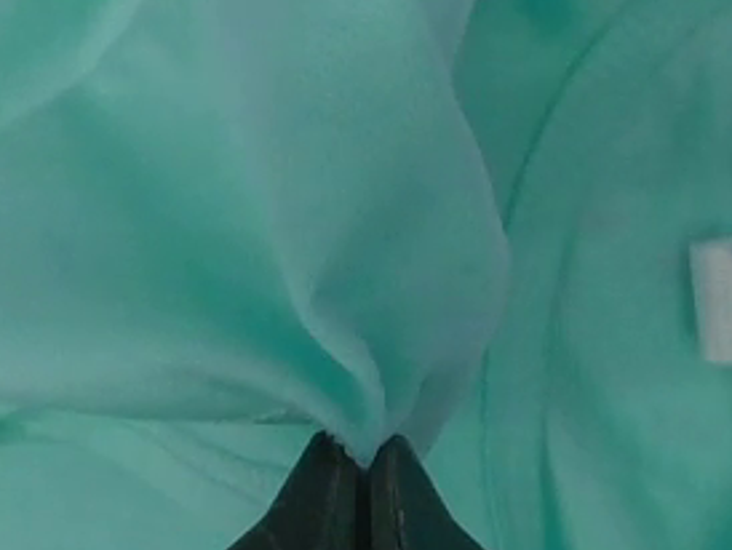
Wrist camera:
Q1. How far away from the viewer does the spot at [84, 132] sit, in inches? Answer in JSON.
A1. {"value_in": 8.6}

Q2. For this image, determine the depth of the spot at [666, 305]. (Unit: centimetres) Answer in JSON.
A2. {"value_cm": 23.7}

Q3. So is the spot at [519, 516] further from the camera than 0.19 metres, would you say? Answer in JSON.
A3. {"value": true}

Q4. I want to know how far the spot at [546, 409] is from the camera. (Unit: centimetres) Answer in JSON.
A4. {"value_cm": 24.3}

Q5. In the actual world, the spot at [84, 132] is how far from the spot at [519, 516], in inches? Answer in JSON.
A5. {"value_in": 5.1}

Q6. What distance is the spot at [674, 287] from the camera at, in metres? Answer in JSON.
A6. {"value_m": 0.236}

